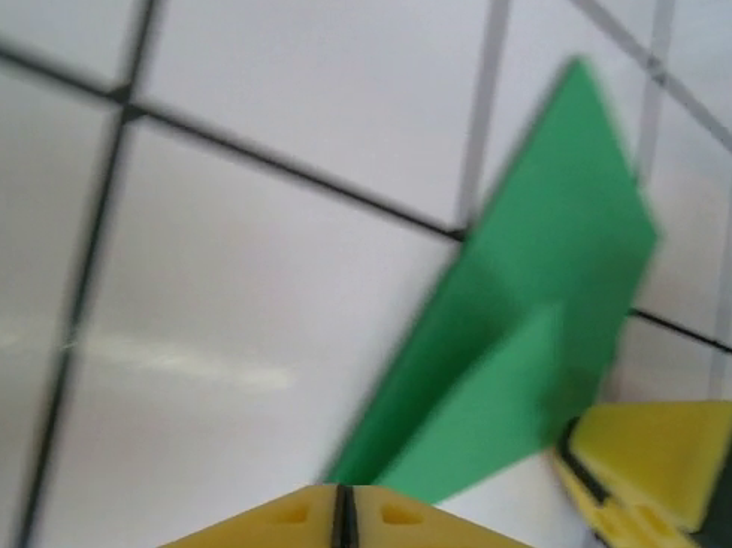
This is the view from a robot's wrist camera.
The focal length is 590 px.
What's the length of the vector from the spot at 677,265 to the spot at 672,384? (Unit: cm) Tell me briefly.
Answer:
Close to 5.4cm.
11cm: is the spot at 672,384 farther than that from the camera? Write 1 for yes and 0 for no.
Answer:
1
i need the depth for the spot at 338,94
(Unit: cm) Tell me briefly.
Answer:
That's 14.8cm.
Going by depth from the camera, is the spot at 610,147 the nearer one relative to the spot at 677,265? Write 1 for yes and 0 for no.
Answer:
1
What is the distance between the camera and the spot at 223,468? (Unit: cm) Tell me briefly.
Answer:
It's roughly 12.8cm from the lens.
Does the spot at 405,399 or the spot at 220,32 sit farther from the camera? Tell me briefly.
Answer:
Probably the spot at 405,399.
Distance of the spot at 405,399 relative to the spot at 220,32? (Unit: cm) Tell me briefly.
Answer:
Roughly 10.2cm.
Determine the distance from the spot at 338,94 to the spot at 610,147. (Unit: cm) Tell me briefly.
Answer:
My estimate is 12.7cm.
